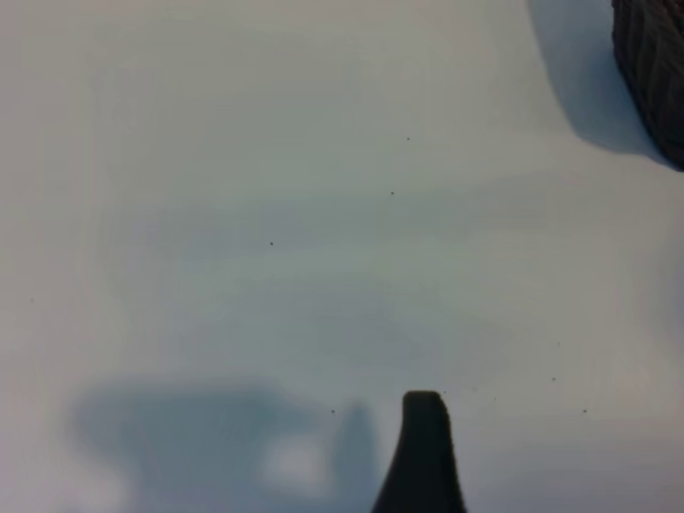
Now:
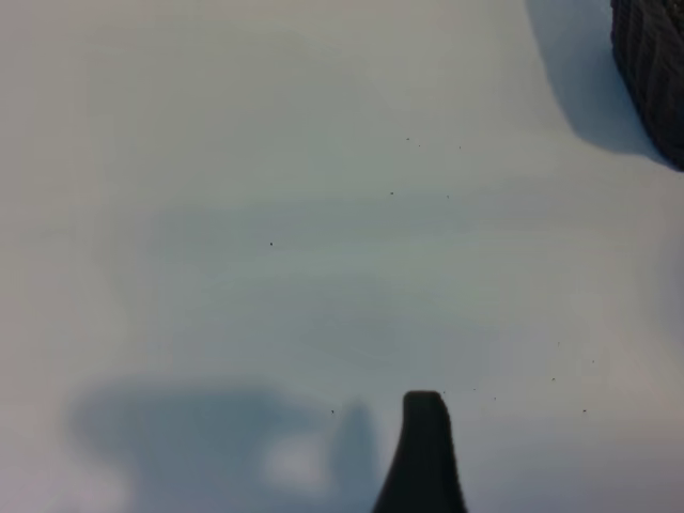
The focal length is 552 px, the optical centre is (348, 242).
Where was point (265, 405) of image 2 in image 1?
[264, 405]
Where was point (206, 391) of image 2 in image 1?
[206, 391]
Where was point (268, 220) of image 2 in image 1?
[268, 220]
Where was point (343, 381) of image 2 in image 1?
[343, 381]
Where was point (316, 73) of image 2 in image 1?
[316, 72]
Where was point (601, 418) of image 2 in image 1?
[600, 419]
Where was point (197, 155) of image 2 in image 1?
[196, 154]
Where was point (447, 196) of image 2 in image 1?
[447, 195]
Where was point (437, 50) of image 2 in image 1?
[437, 49]
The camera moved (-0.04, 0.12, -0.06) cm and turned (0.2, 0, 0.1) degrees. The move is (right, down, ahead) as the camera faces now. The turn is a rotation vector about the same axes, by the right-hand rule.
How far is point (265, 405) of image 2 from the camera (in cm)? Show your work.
Same point in image 1: (264, 405)
Lens distortion: small
Corrected for the turn = (264, 405) rotated by (-0.2, 0, -0.1) degrees = (264, 407)
Disparity in y = 407 - 405 = 2 px, too small to triangulate
Depth by eye ≈ 34.3 cm
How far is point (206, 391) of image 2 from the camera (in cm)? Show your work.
Same point in image 1: (206, 391)
Lens distortion: small
Corrected for the turn = (206, 391) rotated by (-0.2, 0, -0.1) degrees = (206, 393)
Disparity in y = 393 - 391 = 2 px, too small to triangulate
Depth by eye ≈ 34.8 cm
